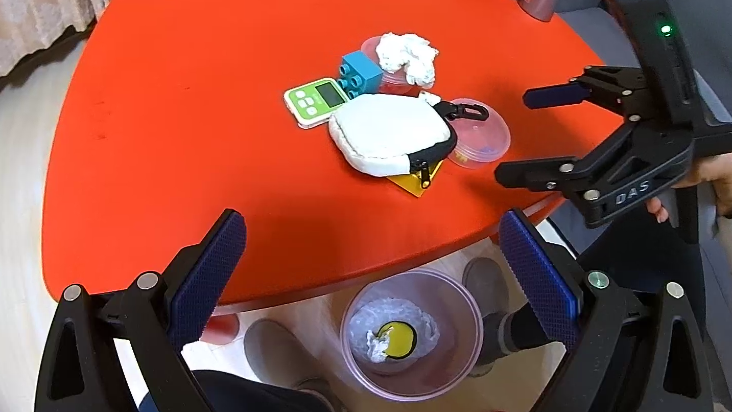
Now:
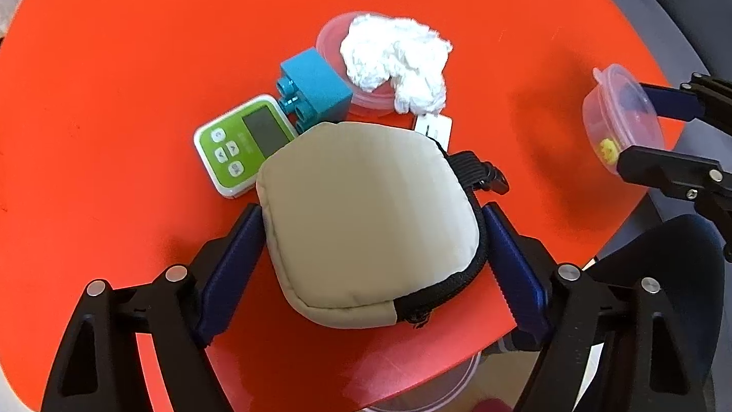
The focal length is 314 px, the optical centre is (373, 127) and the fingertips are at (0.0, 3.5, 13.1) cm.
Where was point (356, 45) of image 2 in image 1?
[384, 48]
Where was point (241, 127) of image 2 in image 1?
[315, 91]
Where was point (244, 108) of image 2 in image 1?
[316, 82]
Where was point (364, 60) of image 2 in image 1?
[389, 56]
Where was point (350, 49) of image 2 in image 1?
[381, 50]
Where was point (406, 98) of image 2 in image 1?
[412, 74]
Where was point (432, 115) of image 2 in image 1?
[429, 93]
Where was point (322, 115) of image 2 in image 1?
[367, 82]
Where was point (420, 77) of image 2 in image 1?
[419, 61]
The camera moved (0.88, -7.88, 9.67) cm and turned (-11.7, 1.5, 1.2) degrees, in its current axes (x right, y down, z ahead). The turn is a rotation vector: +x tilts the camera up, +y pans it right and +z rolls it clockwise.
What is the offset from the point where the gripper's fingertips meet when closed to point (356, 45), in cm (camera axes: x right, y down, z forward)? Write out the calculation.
Same point in image 1: (384, 48)
Lens distortion: small
With the camera's turn undone = (384, 48) rotated by (11.7, -1.5, -1.2) degrees = (374, -25)
Disparity in y = -25 - 45 = -70 px
Pixels from centre = -25 - 127 = -152 px
Depth = (focal length * move down - pixels from centre * move ahead) / disparity = (314 * (-7.88) - (-152) * 9.67) / (-70) = (-2474.32 - (-1469.84)) / (-70) = -1004.48 / (-70) = 14.3 cm
Right of the camera ~ -0.8 cm
Down from the camera ~ -3.9 cm
From the fingertips = (right, down, depth) - fingertips = (-0.8, -3.9, 14.3) - (0.0, 3.5, 13.1) = (-0.8, -7.4, 1.2) cm
Between the fingers? no
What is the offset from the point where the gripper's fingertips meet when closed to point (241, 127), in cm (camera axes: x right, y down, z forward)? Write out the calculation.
Same point in image 1: (315, 91)
Lens distortion: small
With the camera's turn undone = (315, 91) rotated by (11.7, -1.5, -1.2) degrees = (302, 25)
Disparity in y = 25 - 127 = -102 px
Pixels from centre = 25 - 127 = -102 px
Depth = (focal length * move down - pixels from centre * move ahead) / disparity = (314 * (-7.88) - (-102) * 9.67) / (-102) = (-2474.32 - (-986.34)) / (-102) = -1487.98 / (-102) = 14.6 cm
Right of the camera ~ -6.5 cm
Down from the camera ~ 0.0 cm
From the fingertips = (right, down, depth) - fingertips = (-6.5, 0.0, 14.6) - (0.0, 3.5, 13.1) = (-6.5, -3.5, 1.5) cm
Between the fingers? no
